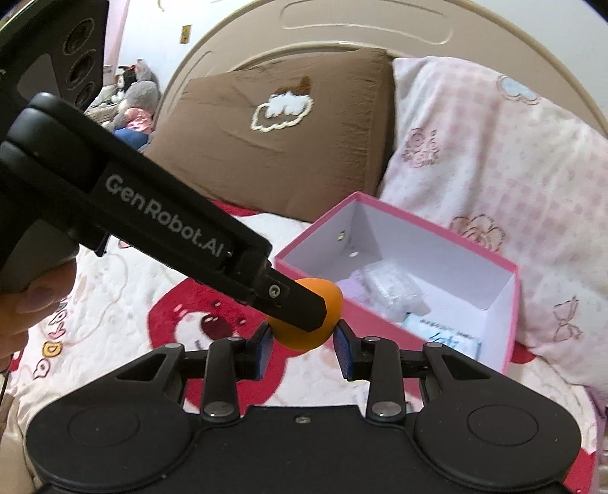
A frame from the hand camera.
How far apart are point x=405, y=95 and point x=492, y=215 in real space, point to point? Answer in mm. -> 251mm
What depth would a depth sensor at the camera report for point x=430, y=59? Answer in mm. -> 344mm
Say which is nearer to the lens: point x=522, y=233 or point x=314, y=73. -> point x=522, y=233
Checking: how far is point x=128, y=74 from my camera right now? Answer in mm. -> 988mm
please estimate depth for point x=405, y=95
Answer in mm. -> 408mm
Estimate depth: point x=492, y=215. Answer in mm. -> 354mm
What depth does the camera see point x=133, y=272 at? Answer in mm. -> 425mm
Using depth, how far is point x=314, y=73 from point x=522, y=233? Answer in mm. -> 458mm
